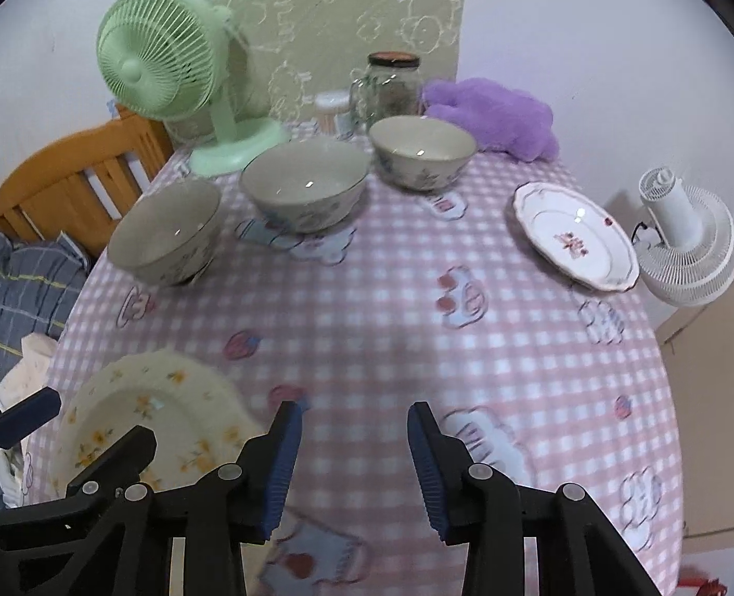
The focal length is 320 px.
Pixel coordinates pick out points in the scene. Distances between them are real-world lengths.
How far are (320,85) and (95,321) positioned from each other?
492mm

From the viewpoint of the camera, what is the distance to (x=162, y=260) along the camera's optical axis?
22.1 cm

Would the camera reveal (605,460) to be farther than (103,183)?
No

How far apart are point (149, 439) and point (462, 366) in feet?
0.72

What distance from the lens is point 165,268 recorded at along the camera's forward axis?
23.0 centimetres

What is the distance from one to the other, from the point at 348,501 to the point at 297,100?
23.09 inches

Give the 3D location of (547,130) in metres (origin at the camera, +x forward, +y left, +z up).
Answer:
(0.406, -0.290, 0.276)

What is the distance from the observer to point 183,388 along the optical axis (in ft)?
0.58

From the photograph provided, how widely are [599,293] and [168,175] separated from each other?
63.5 centimetres

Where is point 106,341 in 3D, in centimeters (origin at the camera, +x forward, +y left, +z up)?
(25.2, 27.2, -3.8)

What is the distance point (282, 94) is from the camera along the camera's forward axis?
18.64 inches

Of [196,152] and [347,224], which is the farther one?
[196,152]

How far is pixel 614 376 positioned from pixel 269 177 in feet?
1.31

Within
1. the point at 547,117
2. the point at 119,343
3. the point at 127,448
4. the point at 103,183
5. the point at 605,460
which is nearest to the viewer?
the point at 127,448

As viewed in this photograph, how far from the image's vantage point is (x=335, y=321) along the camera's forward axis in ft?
0.88

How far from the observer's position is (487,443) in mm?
206

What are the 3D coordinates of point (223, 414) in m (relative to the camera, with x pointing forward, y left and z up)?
(0.171, 0.087, -0.069)

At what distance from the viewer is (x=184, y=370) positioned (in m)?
0.19

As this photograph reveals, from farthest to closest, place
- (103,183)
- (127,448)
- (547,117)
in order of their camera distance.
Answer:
(103,183), (547,117), (127,448)

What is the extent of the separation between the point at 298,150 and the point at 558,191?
32.4cm

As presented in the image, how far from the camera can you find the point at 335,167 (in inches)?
12.74

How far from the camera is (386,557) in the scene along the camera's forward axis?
6.27 inches

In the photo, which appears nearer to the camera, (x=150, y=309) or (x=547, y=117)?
(x=150, y=309)
